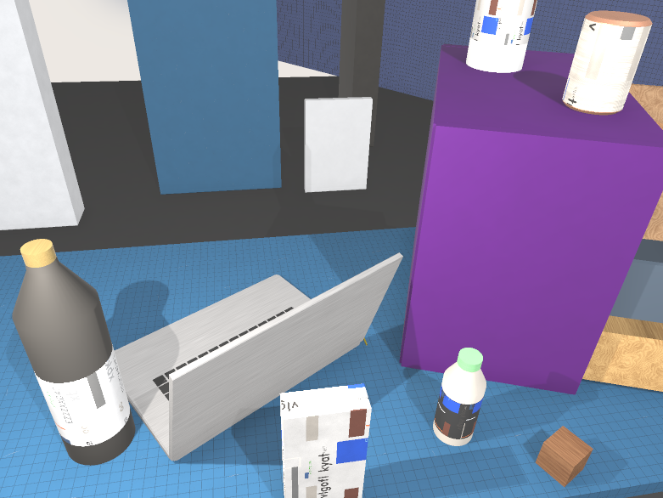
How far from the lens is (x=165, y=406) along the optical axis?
29.45 inches

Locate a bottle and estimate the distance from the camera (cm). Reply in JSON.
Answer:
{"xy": [72, 357], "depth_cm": 58.1}

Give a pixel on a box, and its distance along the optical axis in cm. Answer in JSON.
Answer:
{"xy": [324, 445], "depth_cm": 56.9}

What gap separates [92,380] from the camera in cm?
61.3

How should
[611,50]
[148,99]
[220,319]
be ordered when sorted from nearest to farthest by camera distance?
[611,50] < [220,319] < [148,99]

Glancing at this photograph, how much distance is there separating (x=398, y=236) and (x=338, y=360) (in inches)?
15.70

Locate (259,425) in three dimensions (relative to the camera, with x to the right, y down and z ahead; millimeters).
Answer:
(-102, 248, 741)

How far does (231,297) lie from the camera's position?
0.953 metres

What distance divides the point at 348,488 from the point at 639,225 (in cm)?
46.9

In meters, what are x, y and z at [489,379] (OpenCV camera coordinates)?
(0.245, 0.203, 0.820)

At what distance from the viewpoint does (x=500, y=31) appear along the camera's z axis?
782 mm

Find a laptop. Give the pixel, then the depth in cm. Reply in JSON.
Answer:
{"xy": [247, 359], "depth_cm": 61.6}

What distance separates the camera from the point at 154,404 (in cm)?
75.0

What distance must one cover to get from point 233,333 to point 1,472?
36.0 centimetres

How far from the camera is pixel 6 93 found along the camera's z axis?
231.1 centimetres

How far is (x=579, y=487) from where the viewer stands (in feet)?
2.220

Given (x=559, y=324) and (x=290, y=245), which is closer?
(x=559, y=324)

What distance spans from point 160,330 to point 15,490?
0.298m

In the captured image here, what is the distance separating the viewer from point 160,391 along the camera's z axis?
77.0 cm

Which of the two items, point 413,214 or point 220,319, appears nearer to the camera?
point 220,319
